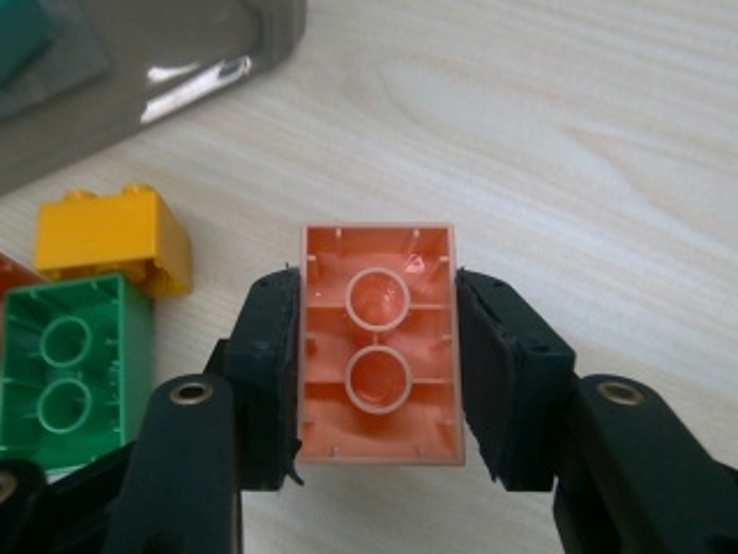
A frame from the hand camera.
Input: the spot at column 732, row 84 or the spot at column 660, row 280 nearer to camera
Output: The spot at column 660, row 280
Input: please estimate depth for the spot at column 575, row 162
Report lengths in inches.
Output: About 6.8 in
Input: How much more remote from the camera is the spot at column 26, row 190 than the spot at column 74, row 356, in inches?
Output: About 1.3 in
Input: What depth would a depth sensor at the camera report for the spot at column 358, row 418, in inches?
Output: About 3.7 in
